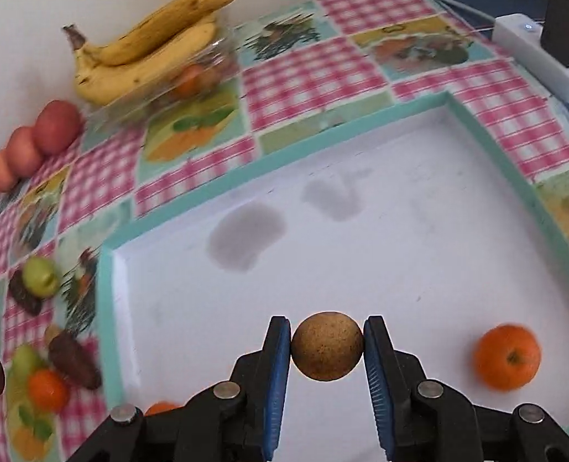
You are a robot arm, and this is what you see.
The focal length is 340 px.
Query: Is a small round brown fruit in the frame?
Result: yes
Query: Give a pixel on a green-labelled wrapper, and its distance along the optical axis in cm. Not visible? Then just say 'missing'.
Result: missing
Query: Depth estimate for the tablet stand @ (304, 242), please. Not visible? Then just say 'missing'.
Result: missing
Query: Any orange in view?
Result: yes
